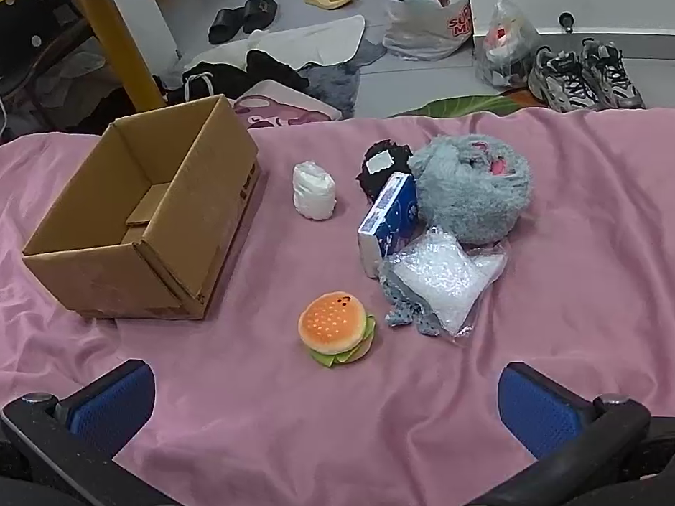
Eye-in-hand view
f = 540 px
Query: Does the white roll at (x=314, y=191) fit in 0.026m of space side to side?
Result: No
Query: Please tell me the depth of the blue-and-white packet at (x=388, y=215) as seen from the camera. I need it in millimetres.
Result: 411mm
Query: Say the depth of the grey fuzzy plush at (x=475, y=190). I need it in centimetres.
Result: 38.4cm
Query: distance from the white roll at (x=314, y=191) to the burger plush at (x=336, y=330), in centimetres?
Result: 14.9cm
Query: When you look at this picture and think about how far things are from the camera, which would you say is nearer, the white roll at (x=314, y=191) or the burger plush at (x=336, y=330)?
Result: The burger plush
